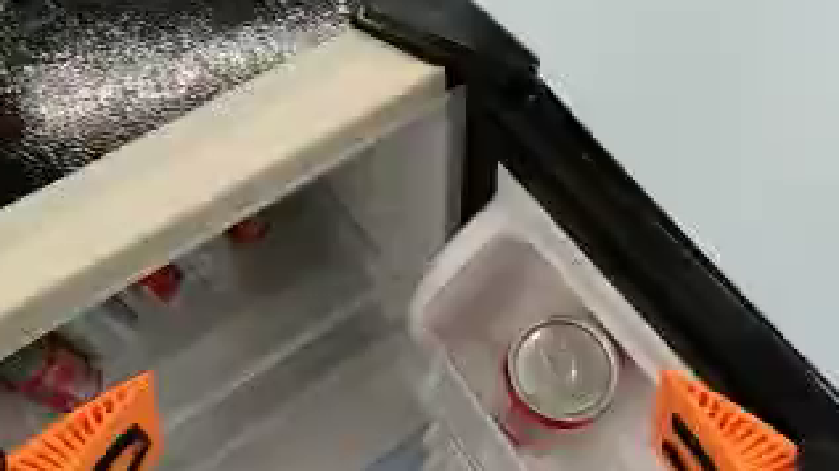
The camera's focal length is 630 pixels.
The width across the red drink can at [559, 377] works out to 5.3 cm.
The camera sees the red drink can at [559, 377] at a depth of 30.0 cm.
